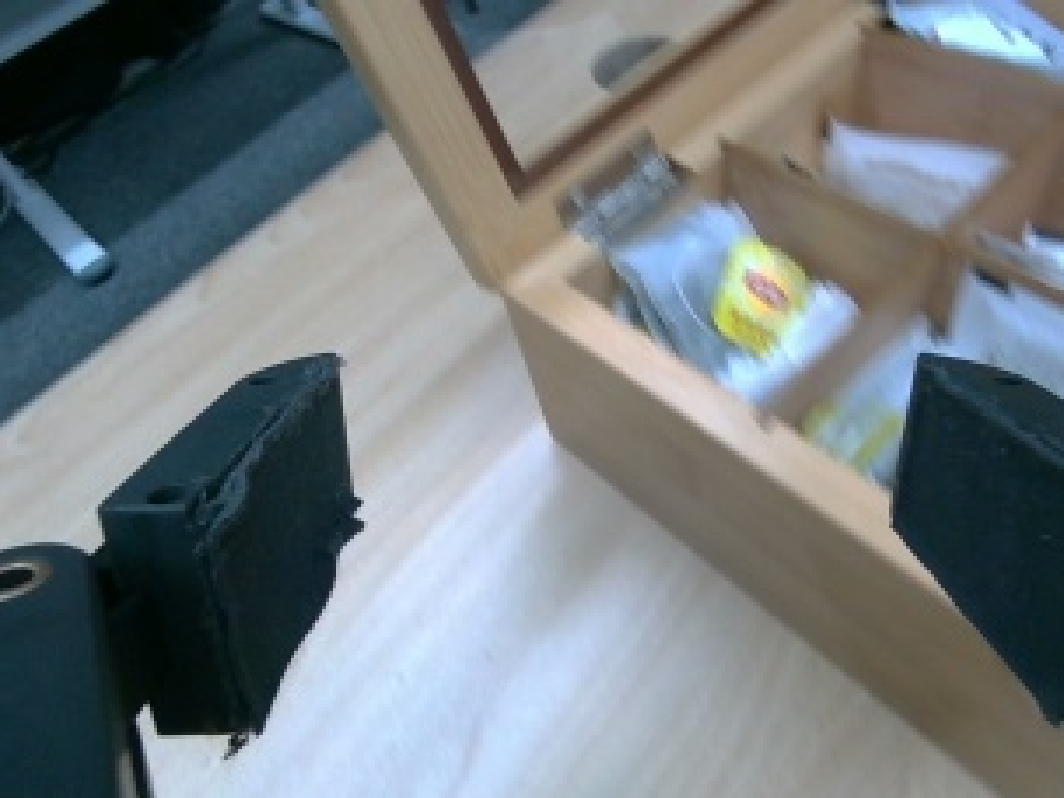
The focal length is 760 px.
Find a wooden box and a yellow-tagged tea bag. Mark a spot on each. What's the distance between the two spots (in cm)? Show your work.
Wooden box: at (778, 64), depth ~ 23.9 cm
Yellow-tagged tea bag: at (757, 306), depth ~ 21.4 cm
Difference in the image plane ~ 8.1 cm
Depth difference = 23.9 - 21.4 = 2.5 cm
Distance = sqrt(difference in the image plane**2 + depth difference**2) = sqrt(8.1**2 + 2.5**2) = 8.5 cm
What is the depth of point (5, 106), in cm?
166.1
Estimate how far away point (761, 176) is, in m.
0.22
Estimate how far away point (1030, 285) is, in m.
0.18
